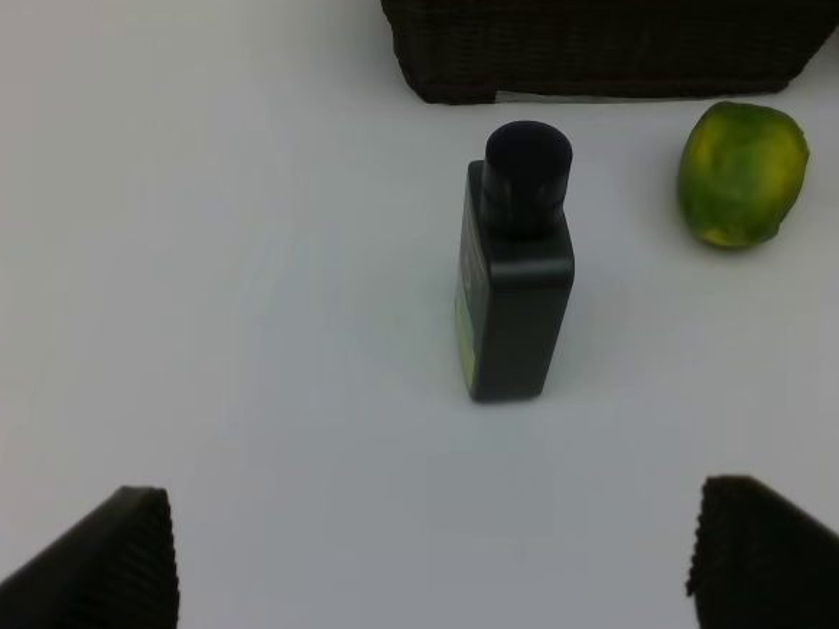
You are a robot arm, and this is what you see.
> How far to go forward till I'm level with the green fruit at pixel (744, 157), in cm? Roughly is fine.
I'd say 32 cm.
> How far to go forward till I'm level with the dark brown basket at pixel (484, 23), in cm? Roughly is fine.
I'd say 39 cm.
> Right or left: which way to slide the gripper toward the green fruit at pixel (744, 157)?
For the green fruit at pixel (744, 157), it's right.
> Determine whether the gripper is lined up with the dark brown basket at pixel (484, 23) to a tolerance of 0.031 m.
no
